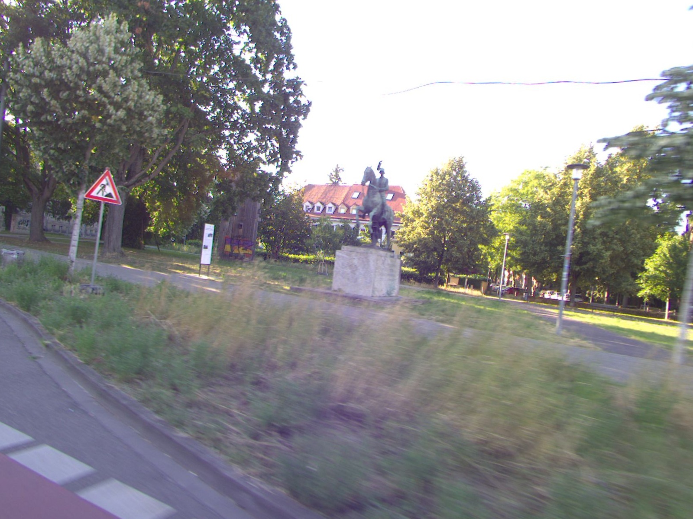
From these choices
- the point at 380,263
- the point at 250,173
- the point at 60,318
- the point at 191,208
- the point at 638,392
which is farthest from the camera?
the point at 191,208

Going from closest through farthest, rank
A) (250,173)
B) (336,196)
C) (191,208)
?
(250,173)
(191,208)
(336,196)

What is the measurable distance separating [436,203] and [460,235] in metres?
4.04

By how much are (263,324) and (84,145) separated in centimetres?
760

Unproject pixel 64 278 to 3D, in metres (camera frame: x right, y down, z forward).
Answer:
(-7.12, 0.46, 10.92)

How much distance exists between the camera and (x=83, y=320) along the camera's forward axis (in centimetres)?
667

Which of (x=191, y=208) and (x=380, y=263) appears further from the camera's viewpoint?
(x=191, y=208)

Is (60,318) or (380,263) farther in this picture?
(380,263)

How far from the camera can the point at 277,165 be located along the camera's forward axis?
72.2 ft

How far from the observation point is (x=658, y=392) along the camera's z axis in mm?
4830

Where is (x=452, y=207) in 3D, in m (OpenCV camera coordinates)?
(9.63, -4.50, 38.57)

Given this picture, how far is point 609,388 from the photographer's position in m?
5.57

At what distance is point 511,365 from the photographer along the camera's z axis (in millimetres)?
5094

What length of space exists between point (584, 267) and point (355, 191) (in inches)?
1824

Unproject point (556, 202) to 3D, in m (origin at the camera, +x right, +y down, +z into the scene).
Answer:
(17.44, -4.54, 35.26)

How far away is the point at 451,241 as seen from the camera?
128ft

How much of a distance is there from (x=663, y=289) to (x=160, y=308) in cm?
4294

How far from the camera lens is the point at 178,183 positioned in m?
28.1

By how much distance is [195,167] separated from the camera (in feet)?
74.9

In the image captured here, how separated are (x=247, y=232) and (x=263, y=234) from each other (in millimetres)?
17639

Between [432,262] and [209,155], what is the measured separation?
2236 centimetres

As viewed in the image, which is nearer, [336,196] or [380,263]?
[380,263]

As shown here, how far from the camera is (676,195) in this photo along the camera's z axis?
5540 millimetres
